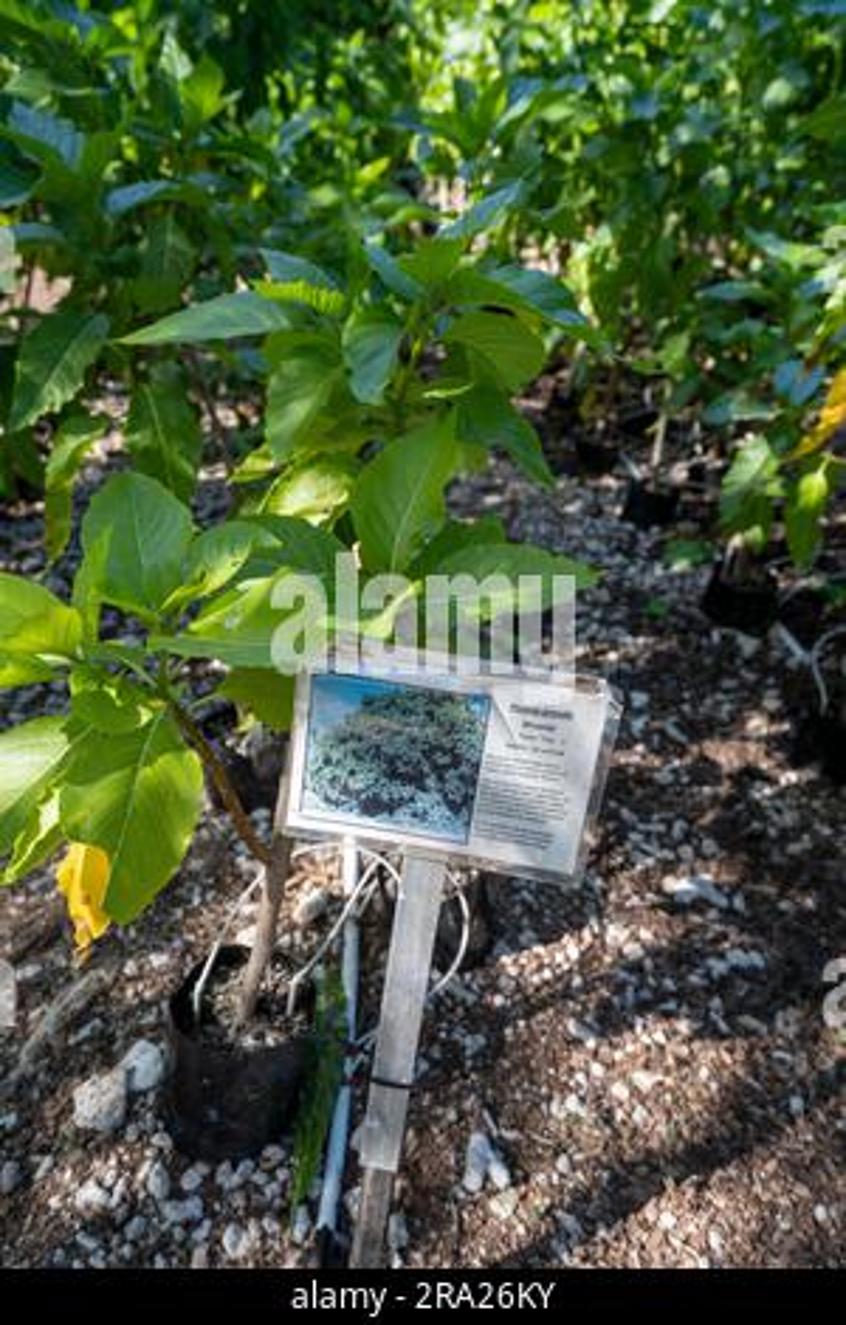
How much is the distance from the sign holder near [396, 1052] to the green leaf near [133, 807]? Tell me briefly.
My estimate is 30.1 cm.
what depth is the sign holder near [396, 1052] at
Tell me briefly.
It's roughly 93.3 cm from the lens.
i need the depth for the green leaf near [133, 807]
Tell me briefly.
Approximately 76.3 cm.
Let me know the depth of the thin tree trunk near [266, 911]. Tell me briefly.
The thin tree trunk near [266, 911] sits about 101.4 cm away.
Find the depth of the surface at [322, 897]. Tell me briefly.
Roughly 134.7 cm from the viewpoint.
Given the surface at [77, 345] and the surface at [438, 827], return the one farther from the camera. Tell me briefly.
I'd go with the surface at [77, 345].
What's the as-the-crow-flies distance from the surface at [142, 568] to the thin tree trunk near [266, 911]? Tell me briefly.
roughly 34.4 cm
In three-dimensional space, how far apart are the surface at [438, 827] and the surface at [322, 897]? Tell me briefly.
My estimate is 55.9 cm.
